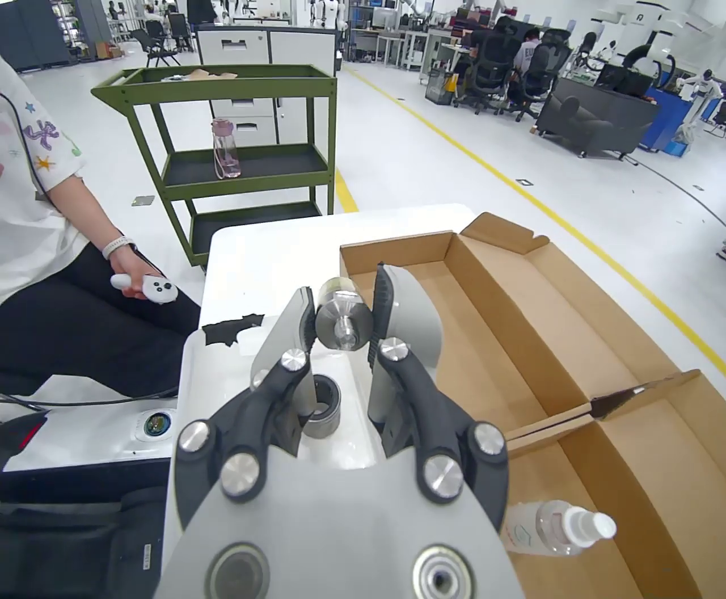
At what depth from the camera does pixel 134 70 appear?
2.948 ft

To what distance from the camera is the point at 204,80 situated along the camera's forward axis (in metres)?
0.75

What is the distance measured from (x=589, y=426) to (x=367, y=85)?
16.717 feet

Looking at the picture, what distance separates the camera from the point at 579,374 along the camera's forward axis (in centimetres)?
30.3

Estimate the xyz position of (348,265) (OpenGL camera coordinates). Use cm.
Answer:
(-1.0, 3.7, -46.8)

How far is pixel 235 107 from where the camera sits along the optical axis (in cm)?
157.2

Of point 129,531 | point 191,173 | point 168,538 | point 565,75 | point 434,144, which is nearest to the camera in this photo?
point 168,538

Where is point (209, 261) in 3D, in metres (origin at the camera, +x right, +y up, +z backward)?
(-0.273, 0.049, -0.510)

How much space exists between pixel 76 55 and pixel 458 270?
734.0 centimetres

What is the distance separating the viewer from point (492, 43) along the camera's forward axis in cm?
297.9

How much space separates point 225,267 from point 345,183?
1649 mm

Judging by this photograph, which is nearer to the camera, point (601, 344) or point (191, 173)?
point (601, 344)

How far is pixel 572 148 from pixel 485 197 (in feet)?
6.34

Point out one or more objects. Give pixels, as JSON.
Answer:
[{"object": "ring", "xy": [323, 406]}]

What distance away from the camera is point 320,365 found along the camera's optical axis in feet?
1.23

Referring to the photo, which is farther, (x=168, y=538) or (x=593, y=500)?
(x=593, y=500)

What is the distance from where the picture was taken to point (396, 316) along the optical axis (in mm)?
104

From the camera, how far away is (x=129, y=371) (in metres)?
0.52
